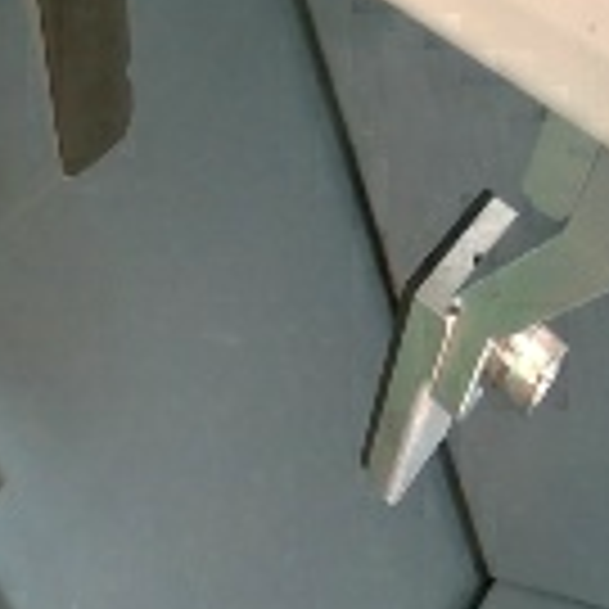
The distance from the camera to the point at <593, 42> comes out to 8 cm.
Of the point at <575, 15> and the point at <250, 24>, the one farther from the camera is the point at <250, 24>.
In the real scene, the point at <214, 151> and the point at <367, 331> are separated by 10 cm, point to point.
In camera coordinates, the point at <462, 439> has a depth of 36 cm.
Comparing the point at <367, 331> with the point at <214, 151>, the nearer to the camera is the point at <214, 151>.
